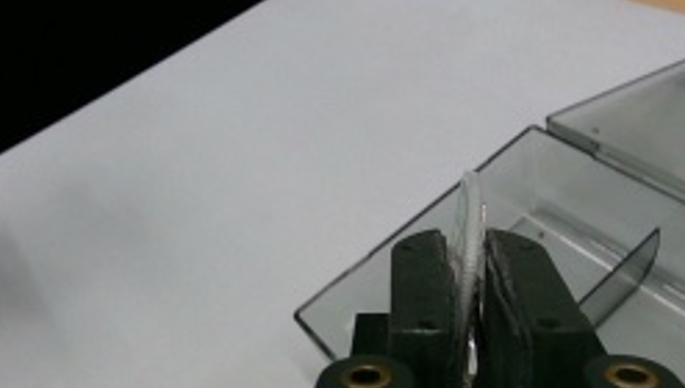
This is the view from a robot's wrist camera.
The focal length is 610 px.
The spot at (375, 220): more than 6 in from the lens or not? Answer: Yes.
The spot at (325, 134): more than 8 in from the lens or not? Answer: Yes.
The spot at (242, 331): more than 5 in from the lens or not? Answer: Yes.
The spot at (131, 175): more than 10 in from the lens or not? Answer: Yes.
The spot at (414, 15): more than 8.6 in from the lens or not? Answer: Yes.
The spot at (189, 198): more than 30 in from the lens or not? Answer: No.
